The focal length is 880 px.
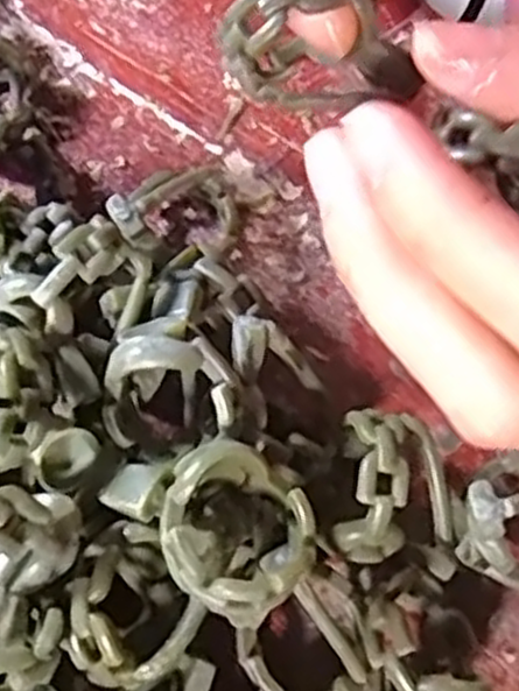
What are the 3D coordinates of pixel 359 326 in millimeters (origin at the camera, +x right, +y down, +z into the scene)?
(21, -4, 183)

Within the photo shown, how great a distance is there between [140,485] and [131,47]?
0.115 m

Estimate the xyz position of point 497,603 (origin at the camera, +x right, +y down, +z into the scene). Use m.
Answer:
(0.044, 0.047, 0.166)

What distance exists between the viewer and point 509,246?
11.3 cm

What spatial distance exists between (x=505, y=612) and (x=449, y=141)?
0.291ft

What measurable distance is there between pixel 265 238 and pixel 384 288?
0.067 metres

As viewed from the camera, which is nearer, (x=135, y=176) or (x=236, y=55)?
(x=236, y=55)

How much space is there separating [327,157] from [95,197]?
0.078m

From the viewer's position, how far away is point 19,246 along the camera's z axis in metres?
0.160

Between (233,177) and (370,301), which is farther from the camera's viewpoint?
(233,177)

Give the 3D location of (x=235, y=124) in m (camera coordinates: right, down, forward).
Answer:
(-0.006, -0.052, 0.199)

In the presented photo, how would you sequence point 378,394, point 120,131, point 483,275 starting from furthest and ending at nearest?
point 120,131, point 378,394, point 483,275

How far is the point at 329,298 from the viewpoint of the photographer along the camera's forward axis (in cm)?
18.5

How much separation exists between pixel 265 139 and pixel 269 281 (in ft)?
0.115

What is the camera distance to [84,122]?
0.199 meters

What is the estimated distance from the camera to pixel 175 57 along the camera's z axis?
0.672 ft

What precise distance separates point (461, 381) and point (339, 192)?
1.29 inches

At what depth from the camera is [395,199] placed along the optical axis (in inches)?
4.66

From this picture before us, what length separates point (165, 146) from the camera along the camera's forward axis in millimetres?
197

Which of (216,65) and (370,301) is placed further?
(216,65)

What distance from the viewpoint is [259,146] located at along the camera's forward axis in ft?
0.647

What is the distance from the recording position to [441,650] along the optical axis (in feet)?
0.524

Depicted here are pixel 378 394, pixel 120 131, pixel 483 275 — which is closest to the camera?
pixel 483 275
